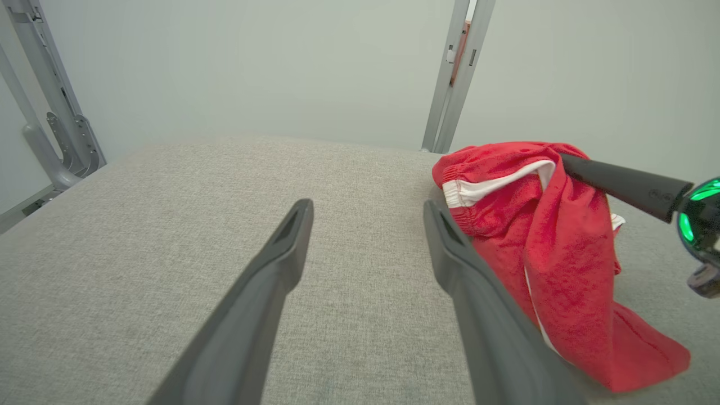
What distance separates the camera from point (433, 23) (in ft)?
2.002

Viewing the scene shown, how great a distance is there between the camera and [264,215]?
0.920ft

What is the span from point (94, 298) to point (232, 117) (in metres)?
0.643

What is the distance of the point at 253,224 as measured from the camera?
269 millimetres

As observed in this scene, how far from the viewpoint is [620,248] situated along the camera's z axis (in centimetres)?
28.8

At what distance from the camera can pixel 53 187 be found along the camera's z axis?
71.9 centimetres

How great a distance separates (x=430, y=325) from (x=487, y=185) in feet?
0.377

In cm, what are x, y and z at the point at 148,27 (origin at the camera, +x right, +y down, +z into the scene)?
(-50.2, -39.5, 63.5)

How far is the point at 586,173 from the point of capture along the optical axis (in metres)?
0.184

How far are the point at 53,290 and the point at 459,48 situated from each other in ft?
2.498

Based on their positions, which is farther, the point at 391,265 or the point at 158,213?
the point at 158,213

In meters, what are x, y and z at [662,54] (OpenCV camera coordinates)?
(0.718, -0.329, 0.608)

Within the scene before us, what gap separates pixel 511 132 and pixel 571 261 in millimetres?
659

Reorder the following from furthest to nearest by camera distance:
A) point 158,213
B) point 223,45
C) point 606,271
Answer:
point 223,45
point 158,213
point 606,271

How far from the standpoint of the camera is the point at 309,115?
74.3cm

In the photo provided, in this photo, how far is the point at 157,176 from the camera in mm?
332

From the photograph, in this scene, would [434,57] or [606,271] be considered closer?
[606,271]
